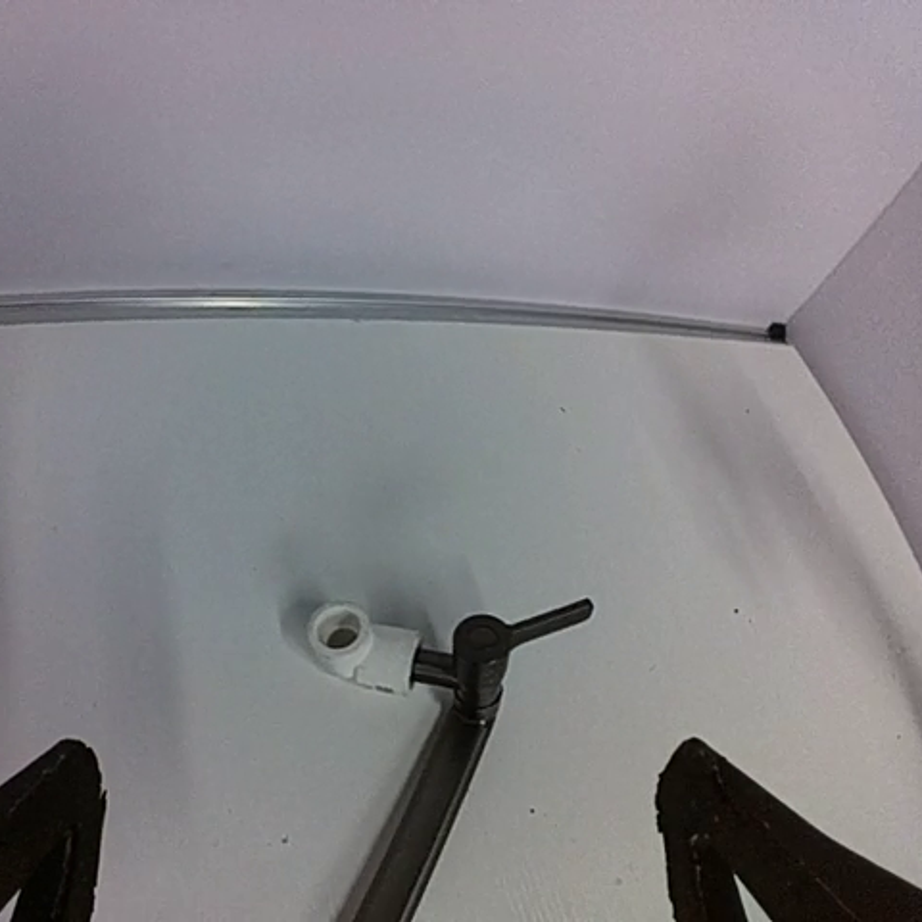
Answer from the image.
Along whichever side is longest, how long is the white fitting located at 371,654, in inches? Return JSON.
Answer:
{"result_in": 2.4}
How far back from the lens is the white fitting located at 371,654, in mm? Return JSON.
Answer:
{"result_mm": 341}
